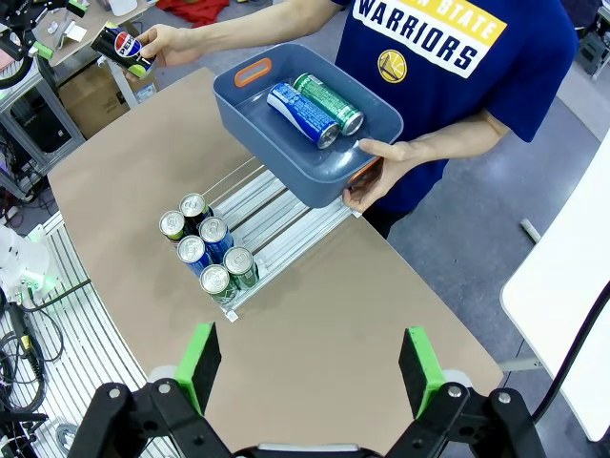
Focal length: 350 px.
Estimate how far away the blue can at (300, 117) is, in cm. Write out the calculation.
Actual span: about 5.0 cm
Opposite edges: (293, 125), (313, 103)
Span in pixels = sqrt((313 - 293)^2 + (125 - 103)^2) = 30 px
Distance = focal length * actual span / span in pixels = 350 * 5.0 / 30 = 58.3 cm
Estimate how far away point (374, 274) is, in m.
0.737
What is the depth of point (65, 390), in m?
0.720
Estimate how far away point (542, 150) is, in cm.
201.3
